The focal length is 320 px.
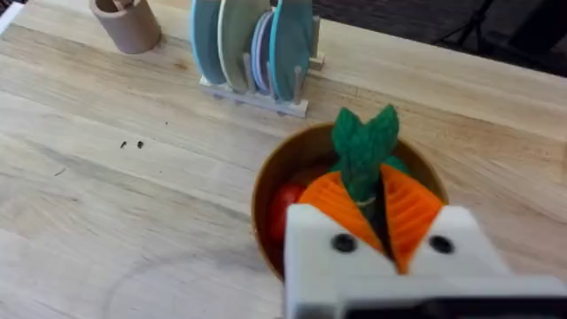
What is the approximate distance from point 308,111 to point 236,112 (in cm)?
8.2

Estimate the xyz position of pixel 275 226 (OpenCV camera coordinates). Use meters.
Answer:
(-0.005, 0.052, 0.265)

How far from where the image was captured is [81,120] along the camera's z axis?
0.370 meters

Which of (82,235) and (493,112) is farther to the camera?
(493,112)

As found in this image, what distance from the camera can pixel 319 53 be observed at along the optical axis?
15.17 inches

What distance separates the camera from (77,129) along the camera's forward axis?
1.200 feet

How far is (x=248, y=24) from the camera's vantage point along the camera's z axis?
1.036ft

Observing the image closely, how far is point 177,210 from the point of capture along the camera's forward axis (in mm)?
328

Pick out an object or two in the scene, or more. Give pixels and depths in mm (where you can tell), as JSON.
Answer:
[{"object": "vegetable", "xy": [363, 152]}, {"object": "brown cup", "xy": [126, 21], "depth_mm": 364}]

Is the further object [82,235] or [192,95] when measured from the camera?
[192,95]

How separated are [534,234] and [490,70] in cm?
19.4

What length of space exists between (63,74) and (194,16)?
0.223 meters

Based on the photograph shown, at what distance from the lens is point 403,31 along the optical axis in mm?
1518

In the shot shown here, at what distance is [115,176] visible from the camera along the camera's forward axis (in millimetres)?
343

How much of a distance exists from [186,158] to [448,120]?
29.3 cm

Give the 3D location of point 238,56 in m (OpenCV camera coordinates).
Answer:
(-0.041, -0.104, 0.314)

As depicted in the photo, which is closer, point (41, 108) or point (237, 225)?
point (237, 225)

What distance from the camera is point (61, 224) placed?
1.066 feet
